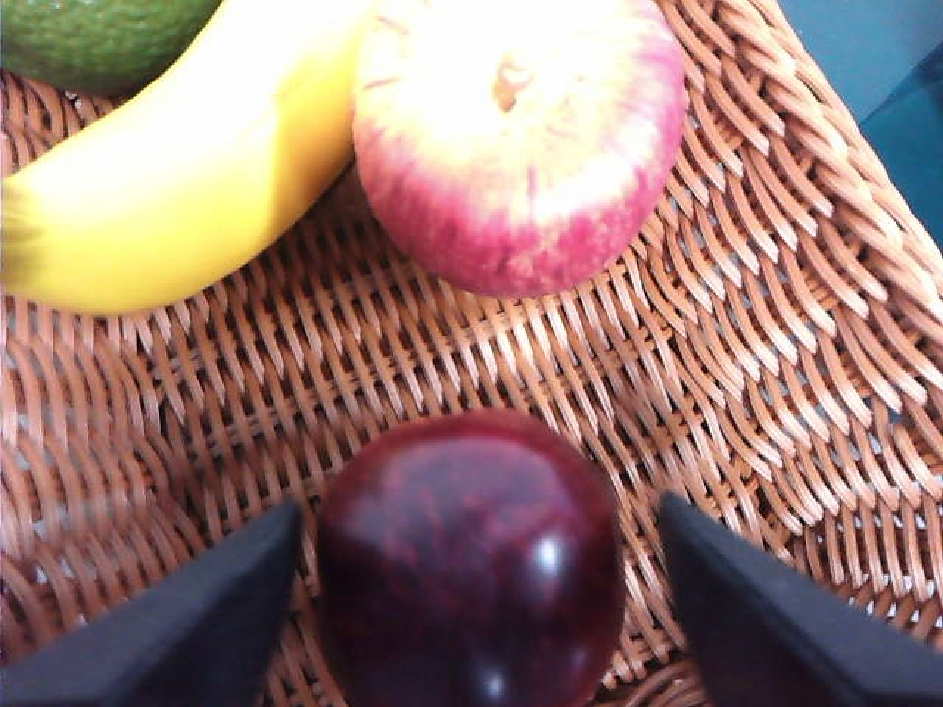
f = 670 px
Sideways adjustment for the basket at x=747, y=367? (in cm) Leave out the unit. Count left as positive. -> -6.3
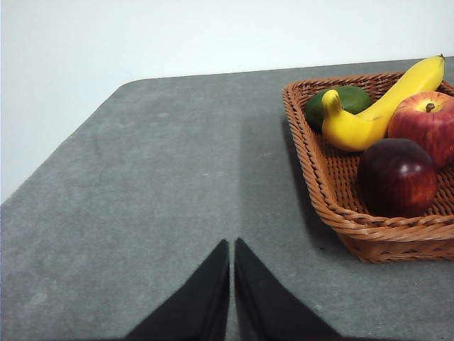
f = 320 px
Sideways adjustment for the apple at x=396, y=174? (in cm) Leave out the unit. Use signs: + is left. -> -12.6
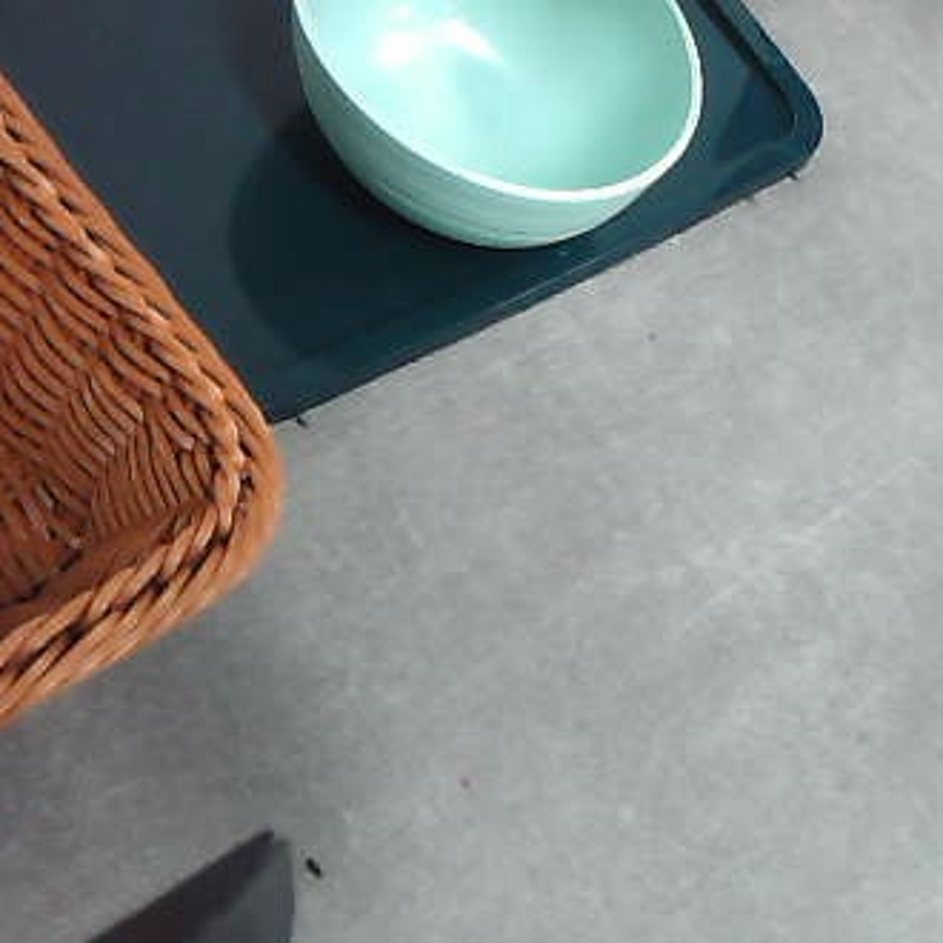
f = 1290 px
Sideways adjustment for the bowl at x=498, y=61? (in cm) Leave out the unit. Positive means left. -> +5.5
